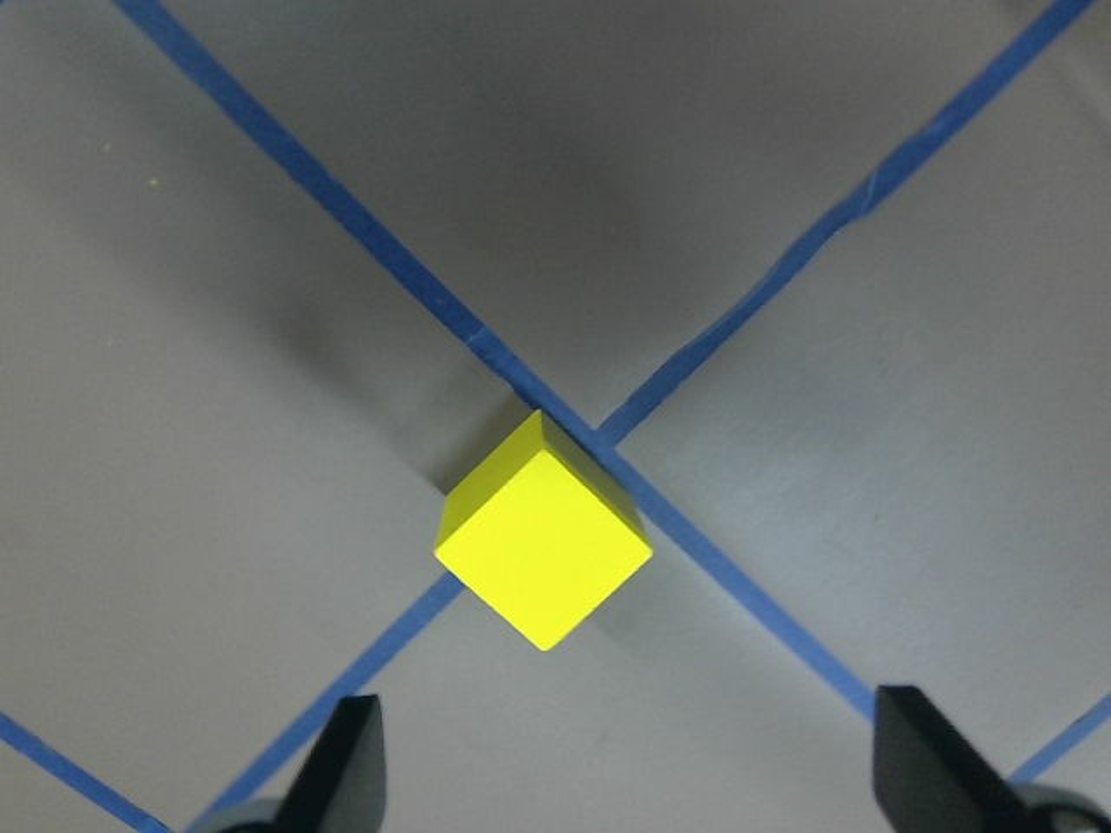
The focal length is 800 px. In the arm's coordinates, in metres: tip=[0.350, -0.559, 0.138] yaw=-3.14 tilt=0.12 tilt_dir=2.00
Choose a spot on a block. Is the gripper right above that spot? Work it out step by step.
Block: pixel (542, 533)
Spot straight below the gripper: (586, 540)
Error right in the image ~ -0.014 m
Error up in the image ~ 0.003 m
Image right, in the arm's axes = (cos(yaw), sin(yaw)) = (cos(-3.14), sin(-3.14)) = (-1.000, -0.002)
Image up, in the arm's axes = (-sin(yaw), cos(yaw)) = (0.002, -1.000)
Move = error right * image right + error up * image up = -0.014 * (-1.000, -0.002) + 0.003 * (0.002, -1.000) = (0.014, -0.003) m
Target = tip + move = (0.350, -0.559) + (0.014, -0.003) = (0.364, -0.562) m
Length of the move = sqrt(0.014**2 + (-0.003)**2) = 0.014 m
Lined up (within 0.02 m)? 0.014 < 0.02, so yes
